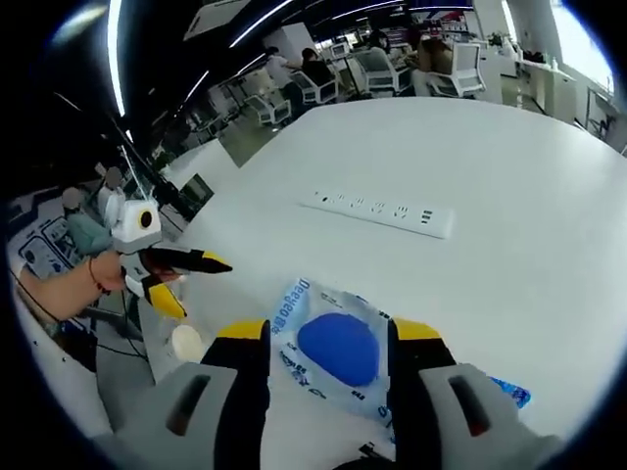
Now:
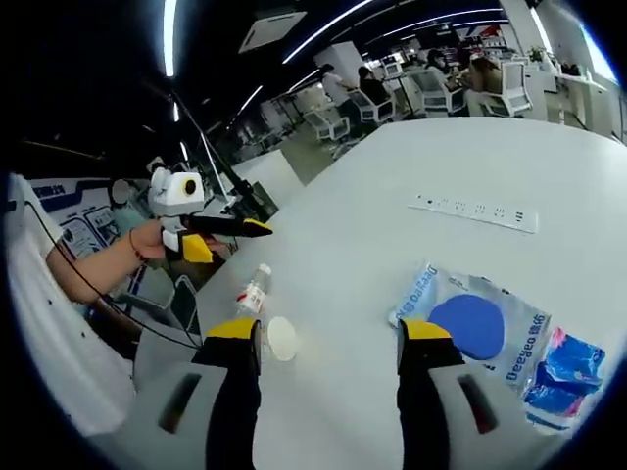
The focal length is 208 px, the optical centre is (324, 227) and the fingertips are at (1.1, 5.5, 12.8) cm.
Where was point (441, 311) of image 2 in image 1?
[309, 330]
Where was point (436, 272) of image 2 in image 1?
[308, 286]
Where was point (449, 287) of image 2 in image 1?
[321, 303]
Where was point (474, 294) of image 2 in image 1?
[348, 313]
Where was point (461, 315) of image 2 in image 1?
[330, 336]
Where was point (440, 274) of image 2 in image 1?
[312, 289]
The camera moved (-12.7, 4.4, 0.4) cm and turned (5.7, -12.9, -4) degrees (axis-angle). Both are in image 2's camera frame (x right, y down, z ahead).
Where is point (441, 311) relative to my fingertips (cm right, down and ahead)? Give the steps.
Same point in image 1: (309, 330)
Lens distortion: too large to triangulate
Depth ≈ 22.1 cm
Right of the camera ≈ 15.1 cm
Down from the camera ≈ 10.9 cm
Offset = (right, down, depth) - fingertips = (15.1, 10.9, 22.1) - (1.1, 5.5, 12.8) = (14.0, 5.4, 9.3) cm
Between the fingers? no
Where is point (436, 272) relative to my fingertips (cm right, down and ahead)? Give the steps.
Same point in image 1: (308, 286)
Lens distortion: too large to triangulate
Depth ≈ 26.0 cm
Right of the camera ≈ 15.9 cm
Down from the camera ≈ 6.4 cm
Offset = (right, down, depth) - fingertips = (15.9, 6.4, 26.0) - (1.1, 5.5, 12.8) = (14.8, 0.9, 13.2) cm
Between the fingers? no
